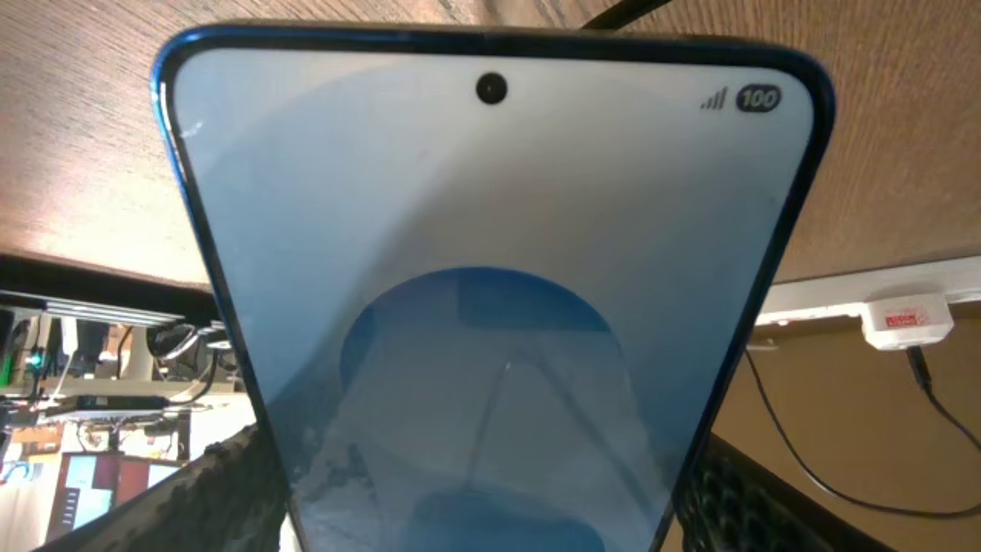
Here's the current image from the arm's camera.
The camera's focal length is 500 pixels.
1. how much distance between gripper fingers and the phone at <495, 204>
Distance is 0.054 metres.
